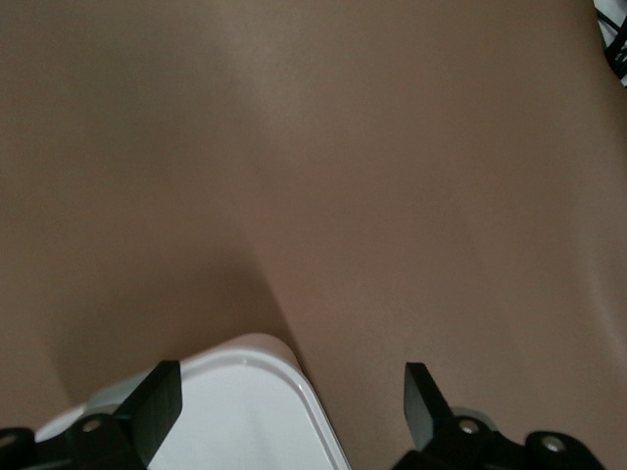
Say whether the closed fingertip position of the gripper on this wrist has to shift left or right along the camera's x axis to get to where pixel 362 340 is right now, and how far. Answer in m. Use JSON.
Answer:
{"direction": "right", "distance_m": 0.063}

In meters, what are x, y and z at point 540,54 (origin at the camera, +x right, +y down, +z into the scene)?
(0.252, -0.209, 0.424)

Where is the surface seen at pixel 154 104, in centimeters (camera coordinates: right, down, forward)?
(-17.7, -14.7, 41.2)

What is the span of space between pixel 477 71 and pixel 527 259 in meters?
0.220

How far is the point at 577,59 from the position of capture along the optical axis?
16.75 inches

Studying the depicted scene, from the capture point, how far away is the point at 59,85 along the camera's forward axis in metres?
0.408

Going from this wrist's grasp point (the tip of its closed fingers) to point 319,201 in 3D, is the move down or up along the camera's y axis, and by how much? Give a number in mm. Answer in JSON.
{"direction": "up", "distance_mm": 104}

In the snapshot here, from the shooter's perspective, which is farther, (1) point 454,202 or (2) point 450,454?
(1) point 454,202

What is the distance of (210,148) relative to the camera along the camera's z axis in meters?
0.415

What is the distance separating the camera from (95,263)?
41.5 cm

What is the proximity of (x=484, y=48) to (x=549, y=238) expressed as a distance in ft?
0.745

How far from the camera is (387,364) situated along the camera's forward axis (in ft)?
1.411

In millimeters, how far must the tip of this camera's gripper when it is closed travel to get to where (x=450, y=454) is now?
85

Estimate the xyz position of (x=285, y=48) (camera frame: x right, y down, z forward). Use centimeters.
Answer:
(-3.4, -20.9, 41.4)

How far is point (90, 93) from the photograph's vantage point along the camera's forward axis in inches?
16.10

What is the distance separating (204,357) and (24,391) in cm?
29.2

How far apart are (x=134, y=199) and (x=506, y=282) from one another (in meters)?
0.428

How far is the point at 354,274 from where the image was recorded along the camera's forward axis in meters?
0.425

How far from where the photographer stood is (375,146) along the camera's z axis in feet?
1.382

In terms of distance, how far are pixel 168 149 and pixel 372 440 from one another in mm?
400

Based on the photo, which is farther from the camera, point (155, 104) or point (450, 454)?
point (155, 104)

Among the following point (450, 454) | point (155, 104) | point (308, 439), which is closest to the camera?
point (450, 454)

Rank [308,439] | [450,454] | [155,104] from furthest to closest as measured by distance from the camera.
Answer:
[155,104], [308,439], [450,454]

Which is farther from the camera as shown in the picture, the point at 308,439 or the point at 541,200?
the point at 541,200

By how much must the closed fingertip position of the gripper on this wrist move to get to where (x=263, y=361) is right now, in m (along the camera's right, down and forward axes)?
(-0.028, 0.026, 0.110)

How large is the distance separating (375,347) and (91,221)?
13.56 inches

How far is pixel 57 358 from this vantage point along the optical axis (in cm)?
41.7
